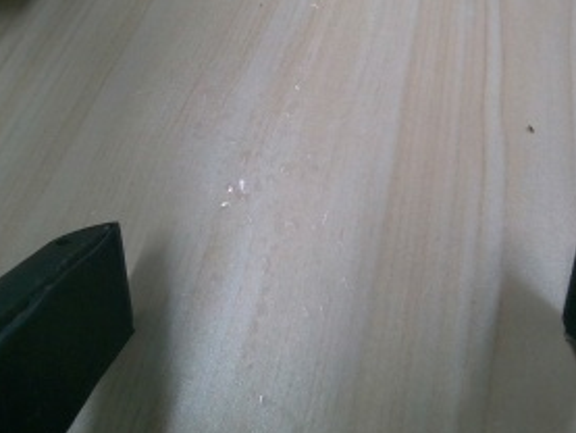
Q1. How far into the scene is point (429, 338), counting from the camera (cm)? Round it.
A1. 10 cm

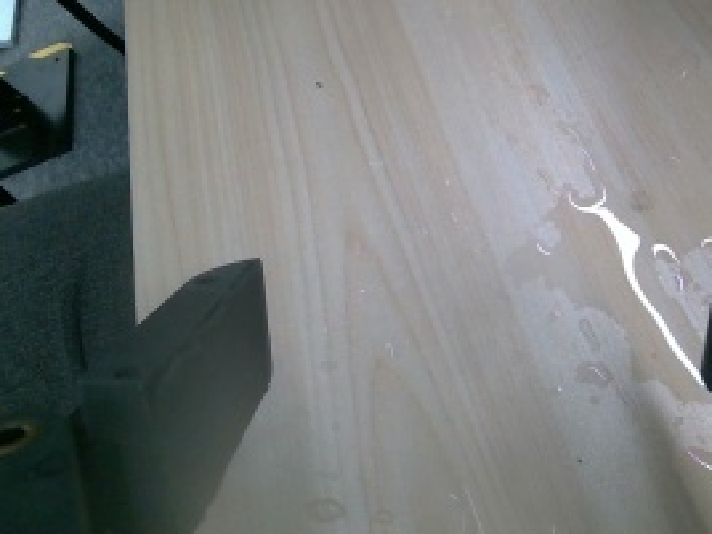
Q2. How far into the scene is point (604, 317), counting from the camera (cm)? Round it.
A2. 14 cm

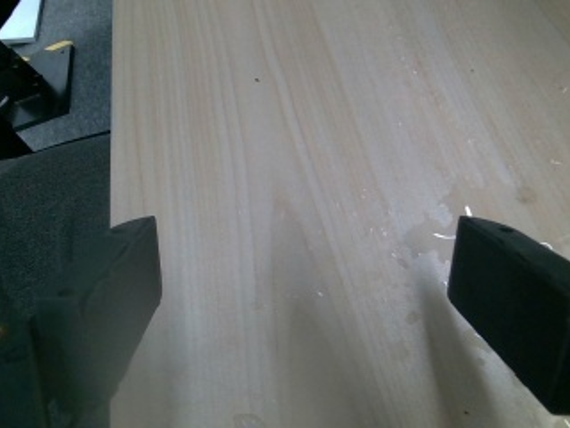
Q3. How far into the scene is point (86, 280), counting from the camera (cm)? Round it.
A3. 7 cm

